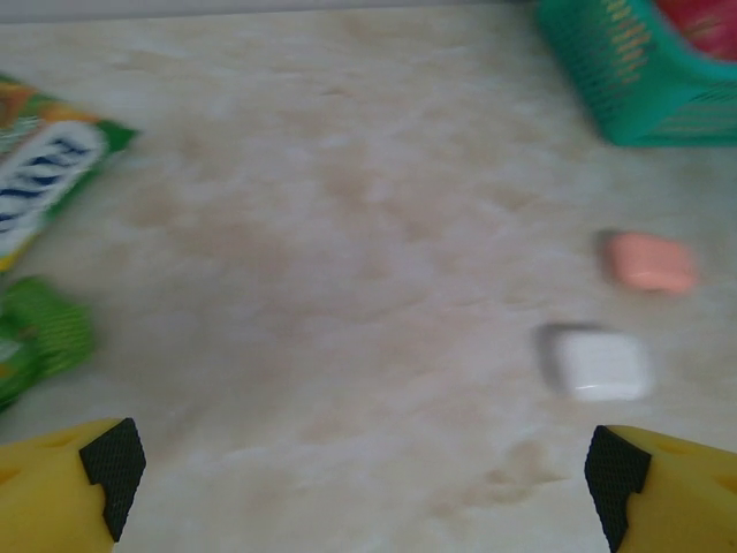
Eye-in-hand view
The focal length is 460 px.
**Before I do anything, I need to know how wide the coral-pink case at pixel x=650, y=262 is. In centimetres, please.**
6.0 centimetres.

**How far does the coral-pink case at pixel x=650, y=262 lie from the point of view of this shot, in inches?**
12.5 inches.

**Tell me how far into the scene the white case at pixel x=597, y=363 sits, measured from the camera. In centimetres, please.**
28.6 centimetres.

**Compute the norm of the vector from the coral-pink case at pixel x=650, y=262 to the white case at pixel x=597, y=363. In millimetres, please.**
91 millimetres.

